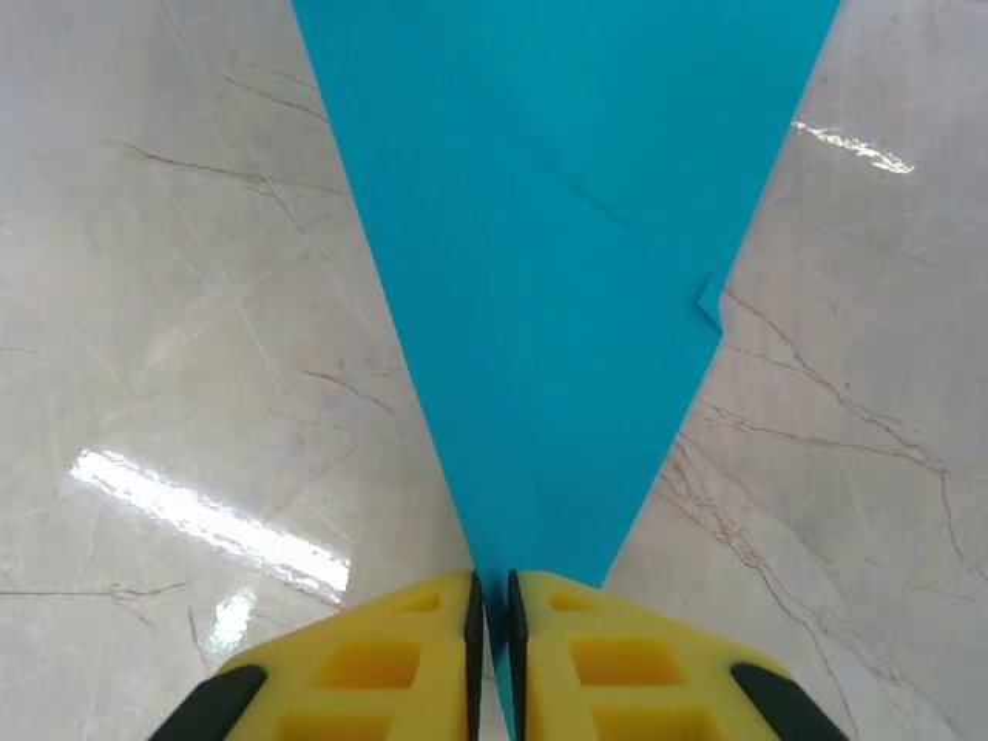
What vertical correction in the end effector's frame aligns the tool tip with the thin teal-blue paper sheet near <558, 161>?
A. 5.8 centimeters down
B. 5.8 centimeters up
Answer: B
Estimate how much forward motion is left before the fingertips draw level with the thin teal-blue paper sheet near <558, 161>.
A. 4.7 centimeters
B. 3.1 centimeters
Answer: A
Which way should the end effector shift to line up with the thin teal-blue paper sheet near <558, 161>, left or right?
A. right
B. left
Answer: A
